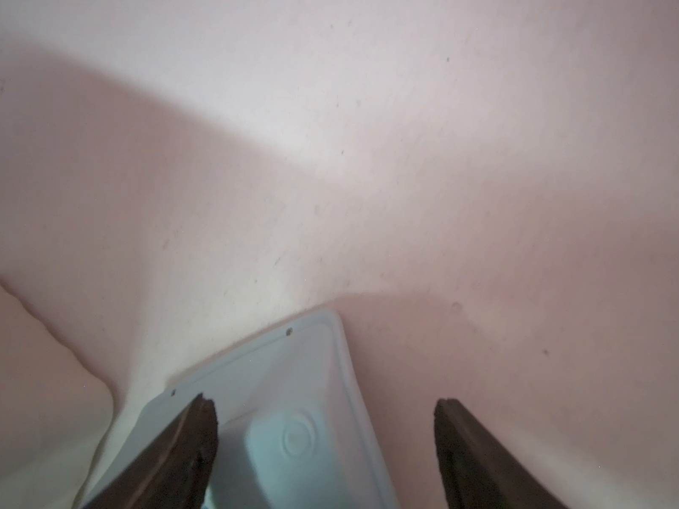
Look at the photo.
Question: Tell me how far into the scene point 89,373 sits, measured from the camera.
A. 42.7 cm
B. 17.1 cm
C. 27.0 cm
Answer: B

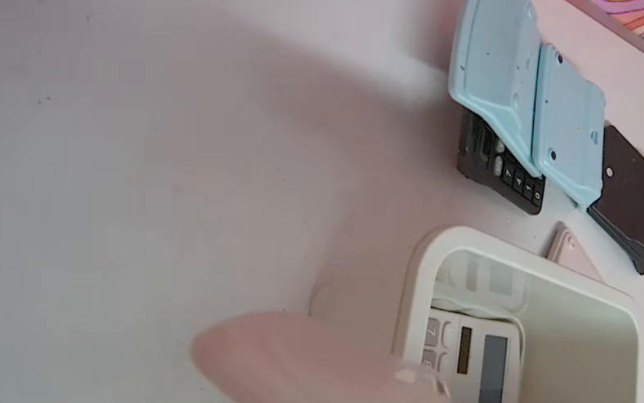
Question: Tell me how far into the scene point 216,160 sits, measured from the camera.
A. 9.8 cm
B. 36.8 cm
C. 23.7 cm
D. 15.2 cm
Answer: B

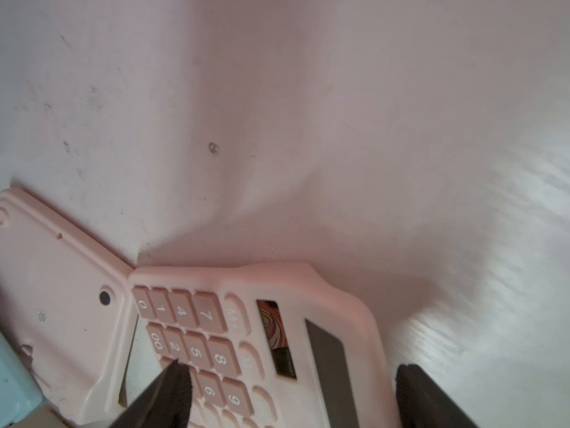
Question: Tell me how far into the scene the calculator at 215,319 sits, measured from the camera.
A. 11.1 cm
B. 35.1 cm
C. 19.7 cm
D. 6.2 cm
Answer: A

